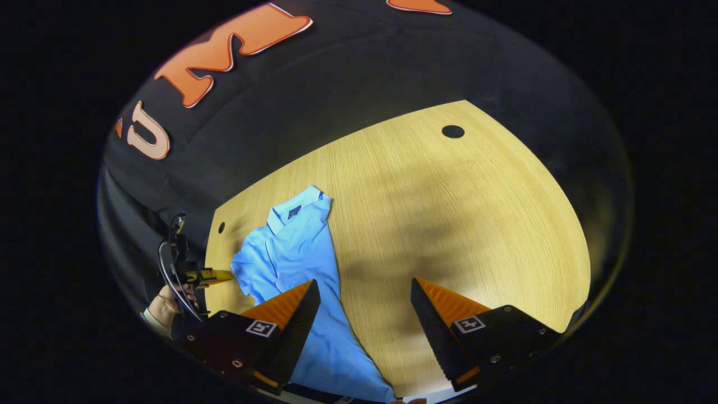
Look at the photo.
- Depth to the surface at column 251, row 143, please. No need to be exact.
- 42 cm.
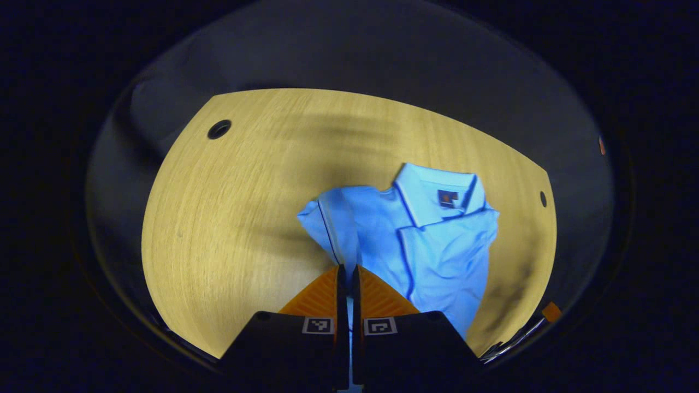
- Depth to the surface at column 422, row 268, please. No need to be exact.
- 20 cm.
